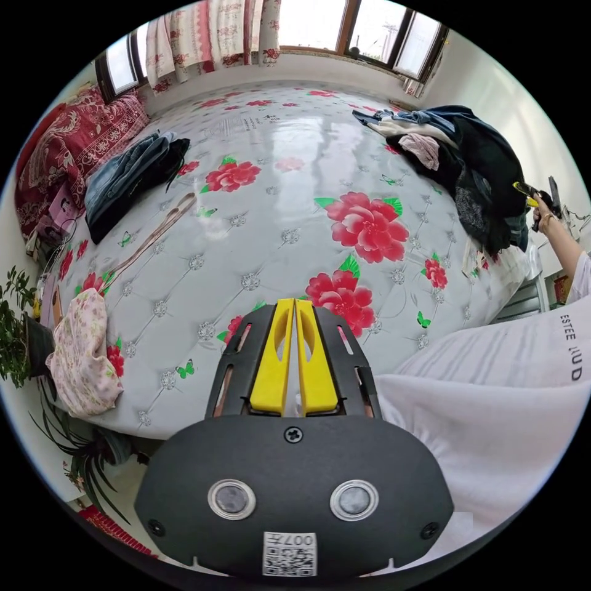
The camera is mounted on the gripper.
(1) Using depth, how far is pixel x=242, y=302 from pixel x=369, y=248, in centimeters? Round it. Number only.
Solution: 38
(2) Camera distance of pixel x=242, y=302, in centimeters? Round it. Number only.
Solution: 40
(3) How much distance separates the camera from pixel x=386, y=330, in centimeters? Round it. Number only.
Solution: 40
